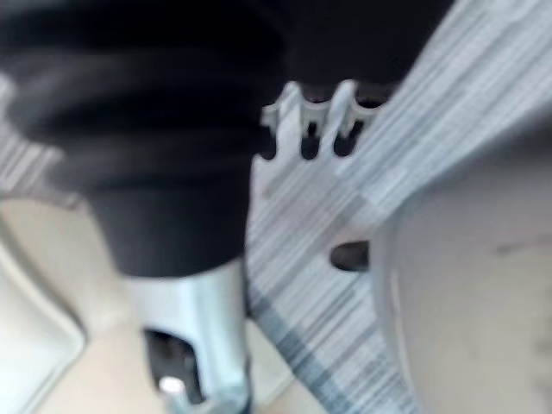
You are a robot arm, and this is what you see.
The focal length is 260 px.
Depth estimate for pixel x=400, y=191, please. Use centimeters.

Approximately 52.4 cm

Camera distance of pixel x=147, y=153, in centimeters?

Approximately 4.2 cm

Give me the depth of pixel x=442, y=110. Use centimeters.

Approximately 52.5 cm

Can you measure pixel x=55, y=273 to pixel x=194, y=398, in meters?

Approximately 0.390 m

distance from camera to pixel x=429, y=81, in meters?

Approximately 0.545 m

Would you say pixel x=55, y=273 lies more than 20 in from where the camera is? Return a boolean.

False

